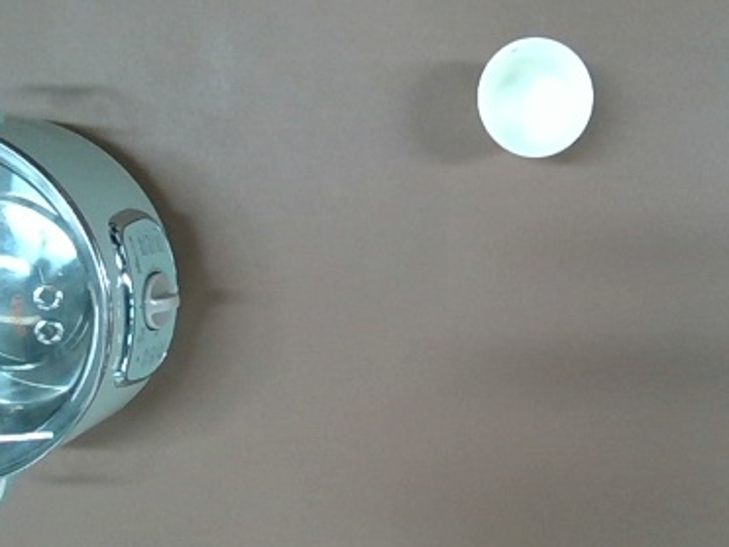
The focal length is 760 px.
<question>the depth at the spot at pixel (x=189, y=512)?
Options: 658mm | 319mm</question>
<answer>658mm</answer>
<question>Please compute the straight-line distance between the spot at pixel (x=496, y=24) and the spot at pixel (x=460, y=158).
Options: 48mm | 103mm</question>
<answer>103mm</answer>
<question>If you stretched a string from the spot at pixel (x=547, y=546) straight to the spot at pixel (x=281, y=331), how long would it be?
Options: 290mm | 526mm</question>
<answer>290mm</answer>
<question>Please tell me the depth of the spot at pixel (x=285, y=378) as seen from the camera.
Options: 634mm | 1142mm</question>
<answer>634mm</answer>
<question>What depth would a depth sensor at the camera report for the spot at pixel (x=460, y=158)?
Options: 367mm | 596mm</question>
<answer>596mm</answer>
